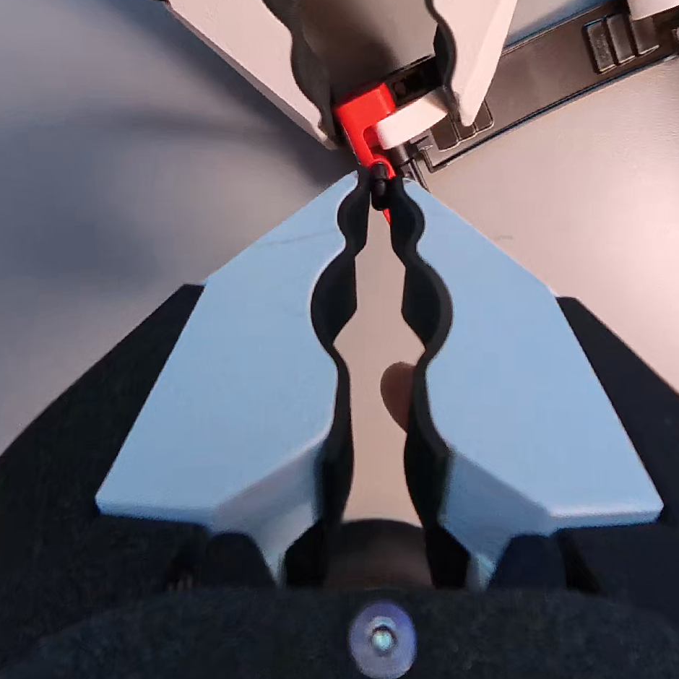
Who's closer to the camera, point x=636, y=664 or point x=175, y=281?
Answer:
point x=636, y=664
what is distance of point x=446, y=399 to the camera
(Unit: meters) No need to be exact.
Answer:
0.08 metres
Where along the depth axis is point x=492, y=68, counting from the camera (meters)? No need to be exact.
Answer:
0.13 metres
What is the Euclidean distance between point x=492, y=68 and point x=565, y=532 (meters)? No need to be exact.
Answer:
0.11 metres
Tell me how far into the scene point x=405, y=555 sits, measured from the camera. (Unit: meters) No need to be exact.
Answer:
0.22 metres
Farther one, point x=258, y=139 or point x=565, y=532?
Answer:
point x=258, y=139
Quick check: how far is point x=446, y=399 from point x=258, y=139 (meters)? No need to be exact.
Answer:
0.12 metres
What is the direct line distance between point x=405, y=555 and point x=175, y=281 (meters)? No need to be exact.
Answer:
0.13 metres
